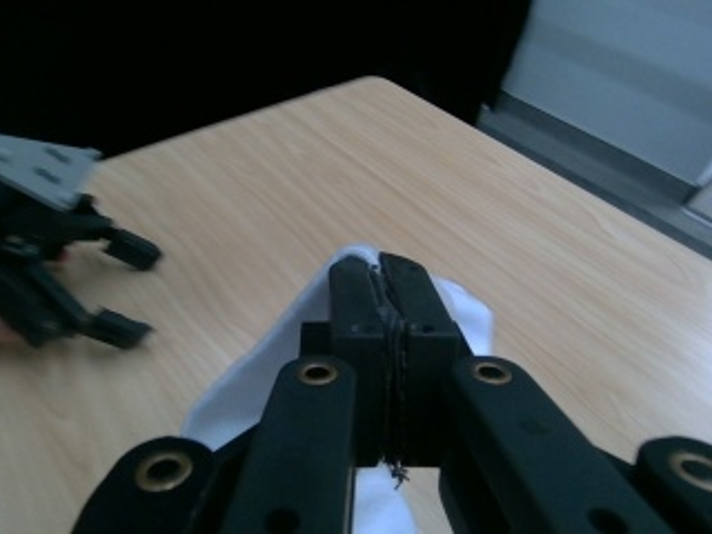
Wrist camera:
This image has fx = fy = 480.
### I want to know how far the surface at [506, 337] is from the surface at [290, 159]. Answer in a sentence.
The surface at [290, 159] lies at a distance from the surface at [506, 337] of about 28.7 cm.

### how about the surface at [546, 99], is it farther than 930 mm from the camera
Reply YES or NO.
YES

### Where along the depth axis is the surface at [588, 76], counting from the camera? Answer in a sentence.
The depth of the surface at [588, 76] is 152.4 cm.

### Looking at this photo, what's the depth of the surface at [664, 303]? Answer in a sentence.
The distance from the camera to the surface at [664, 303] is 40.4 cm.

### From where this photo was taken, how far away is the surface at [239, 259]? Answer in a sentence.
The distance from the camera to the surface at [239, 259] is 40.6 cm.

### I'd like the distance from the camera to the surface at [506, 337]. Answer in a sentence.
Along the camera's viewing axis, the surface at [506, 337] is 36.8 cm out.

